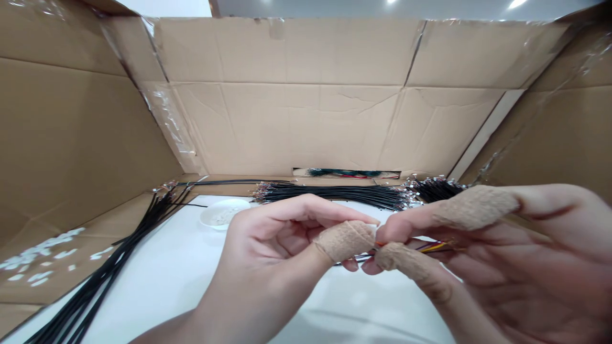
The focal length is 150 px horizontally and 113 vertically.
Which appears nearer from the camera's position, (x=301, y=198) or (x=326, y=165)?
(x=301, y=198)

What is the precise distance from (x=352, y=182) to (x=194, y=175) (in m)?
0.688

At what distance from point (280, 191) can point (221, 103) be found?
1.420 ft

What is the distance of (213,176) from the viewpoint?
0.694 meters

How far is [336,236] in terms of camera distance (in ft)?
0.263

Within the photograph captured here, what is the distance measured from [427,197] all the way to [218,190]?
0.740 m

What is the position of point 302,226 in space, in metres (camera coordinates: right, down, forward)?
(-0.007, 0.056, 0.115)

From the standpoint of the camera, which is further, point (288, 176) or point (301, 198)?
point (288, 176)

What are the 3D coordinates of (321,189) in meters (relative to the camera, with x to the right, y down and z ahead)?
(0.034, 0.088, 0.515)

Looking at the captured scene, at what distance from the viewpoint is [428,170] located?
2.152 ft

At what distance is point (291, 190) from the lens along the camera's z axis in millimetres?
509

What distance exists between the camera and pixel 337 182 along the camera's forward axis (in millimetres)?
638

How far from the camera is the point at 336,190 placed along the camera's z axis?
51.7cm

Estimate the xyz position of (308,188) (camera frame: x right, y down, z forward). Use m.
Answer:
(-0.009, 0.084, 0.524)

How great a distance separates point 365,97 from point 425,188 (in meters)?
0.477

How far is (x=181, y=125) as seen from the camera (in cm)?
54.9

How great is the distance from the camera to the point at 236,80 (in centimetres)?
46.3

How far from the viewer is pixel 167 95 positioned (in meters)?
0.484

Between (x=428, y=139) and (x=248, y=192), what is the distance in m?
0.703

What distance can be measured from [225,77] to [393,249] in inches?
25.16
